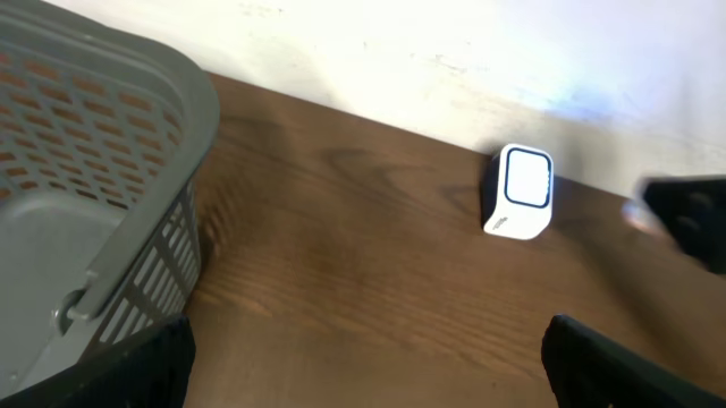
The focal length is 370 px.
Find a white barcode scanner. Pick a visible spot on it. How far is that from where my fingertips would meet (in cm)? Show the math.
Where the fingertips would meet: pixel (361, 334), depth ≈ 9.5 cm
White barcode scanner: pixel (517, 179), depth ≈ 53.4 cm
Ahead = object depth − fingertip depth = 53.4 − 9.5 = 43.9 cm
Right of the fingertips ≈ 22.2 cm
Down from the fingertips ≈ -7.0 cm
Distance = √(ahead² + right² + down²) = √(43.9² + 22.2² + (-7.0)²) = 49.7 cm
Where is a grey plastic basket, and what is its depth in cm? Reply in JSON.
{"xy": [109, 105], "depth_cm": 31.0}
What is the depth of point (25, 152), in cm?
39.1
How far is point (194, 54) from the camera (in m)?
0.60
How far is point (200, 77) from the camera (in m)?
0.27
